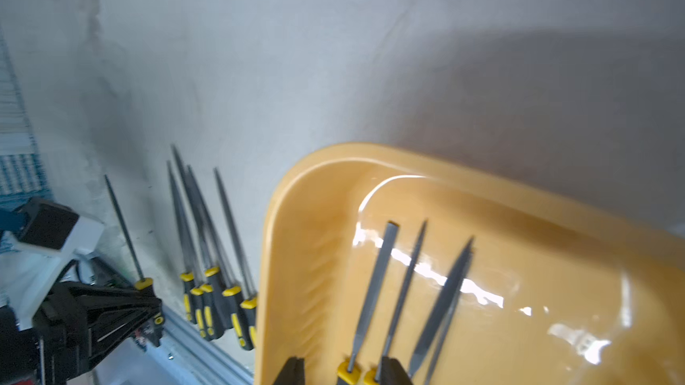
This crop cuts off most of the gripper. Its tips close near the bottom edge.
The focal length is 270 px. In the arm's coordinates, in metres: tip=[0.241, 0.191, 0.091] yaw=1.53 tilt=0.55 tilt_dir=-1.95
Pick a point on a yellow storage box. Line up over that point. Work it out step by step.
Yellow storage box: pixel (583, 284)
Going straight down, the gripper lands at: (409, 281)
Gap right in the image ≈ 0.076 m
Gap up in the image ≈ 0.019 m
Image right, in the arm's axes = (cos(yaw), sin(yaw)) = (cos(1.53), sin(1.53)) = (0.041, 0.999)
Image up, in the arm's axes = (-sin(yaw), cos(yaw)) = (-0.999, 0.041)
Move = gap right × image right + gap up × image up = 0.076 × (0.041, 0.999) + 0.019 × (-0.999, 0.041) = (-0.016, 0.077) m
Target = tip + move = (0.241, 0.191) + (-0.016, 0.077) = (0.225, 0.268) m
Length of the move = √((-0.016)² + 0.077²) = 0.079 m
Already lined up (within 0.02 m)? 0.079 ≥ 0.02, so no
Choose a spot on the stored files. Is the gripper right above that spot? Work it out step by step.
Stored files: pixel (371, 293)
Going straight down, the gripper lands at: (409, 281)
Gap right in the image ≈ -0.024 m
Gap up in the image ≈ -0.014 m
Image right, in the arm's axes = (cos(yaw), sin(yaw)) = (cos(1.53), sin(1.53)) = (0.041, 0.999)
Image up, in the arm's axes = (-sin(yaw), cos(yaw)) = (-0.999, 0.041)
Move = gap right × image right + gap up × image up = -0.024 × (0.041, 0.999) + (-0.014) × (-0.999, 0.041) = (0.013, -0.025) m
Target = tip + move = (0.241, 0.191) + (0.013, -0.025) = (0.254, 0.166) m
Length of the move = √(0.013² + (-0.025)²) = 0.028 m
Lined up (within 0.02 m)? 0.028 ≥ 0.02, so no
